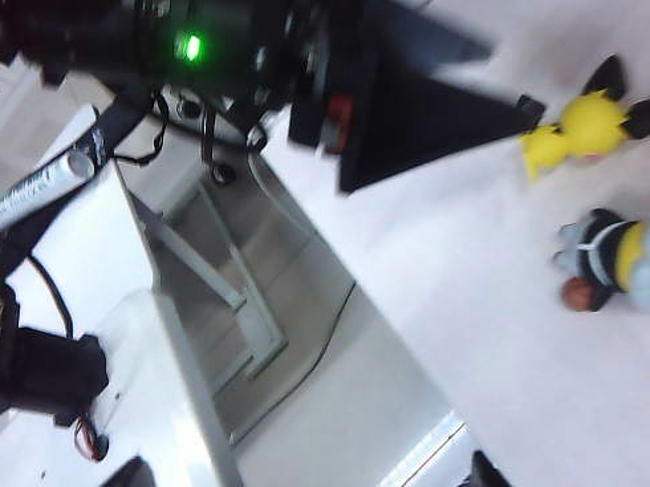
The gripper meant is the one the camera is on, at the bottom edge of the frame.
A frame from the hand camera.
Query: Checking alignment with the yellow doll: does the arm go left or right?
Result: Right
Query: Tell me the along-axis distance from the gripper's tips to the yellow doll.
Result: 20.4 centimeters
